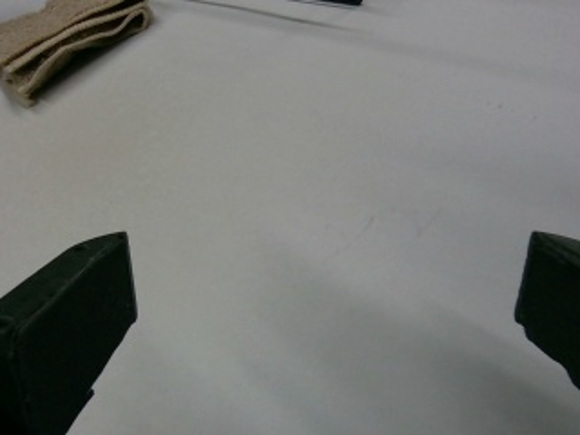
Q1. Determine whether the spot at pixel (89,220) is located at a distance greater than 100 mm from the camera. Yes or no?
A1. Yes

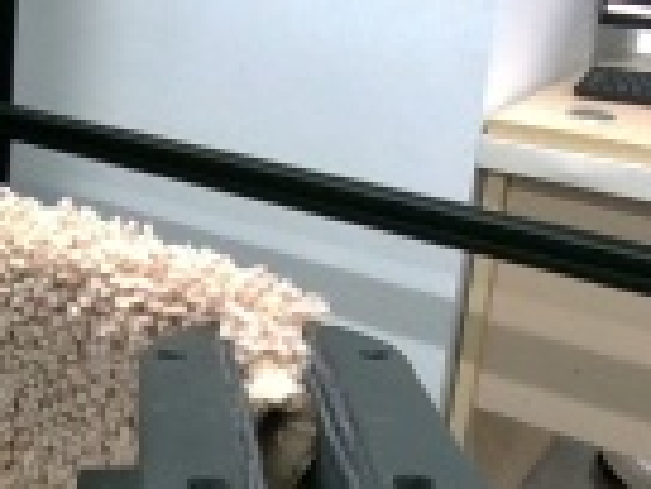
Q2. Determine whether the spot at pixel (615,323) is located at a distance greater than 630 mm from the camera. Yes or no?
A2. Yes

